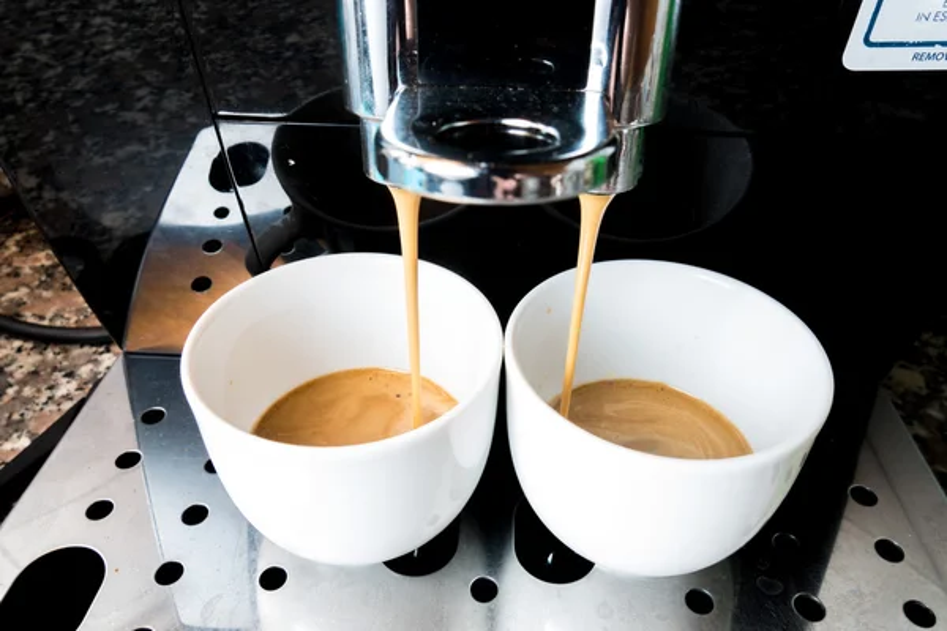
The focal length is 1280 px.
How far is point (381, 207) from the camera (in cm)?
29.6
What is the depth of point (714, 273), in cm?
28.9
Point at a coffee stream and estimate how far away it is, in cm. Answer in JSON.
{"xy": [411, 287], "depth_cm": 27.0}
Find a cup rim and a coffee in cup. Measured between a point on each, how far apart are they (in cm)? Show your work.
Cup rim: at (655, 458), depth: about 24.0 cm
Coffee in cup: at (351, 409), depth: about 29.9 cm
Offset across the image: about 6.3 cm
Depth offset = 29.9 - 24.0 = 5.9 cm
Total distance = sqrt(offset across the image^2 + depth offset^2) = sqrt(6.3^2 + 5.9^2) = 8.6 cm
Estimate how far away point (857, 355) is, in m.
0.311
